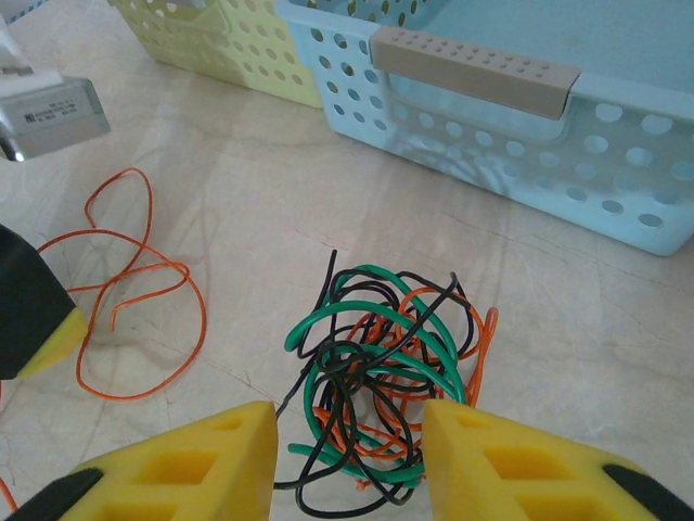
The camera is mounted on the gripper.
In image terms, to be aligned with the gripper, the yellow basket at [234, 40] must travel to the right.
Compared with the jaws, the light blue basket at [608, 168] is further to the right in the image.
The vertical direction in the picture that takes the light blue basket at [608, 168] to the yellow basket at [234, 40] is up.
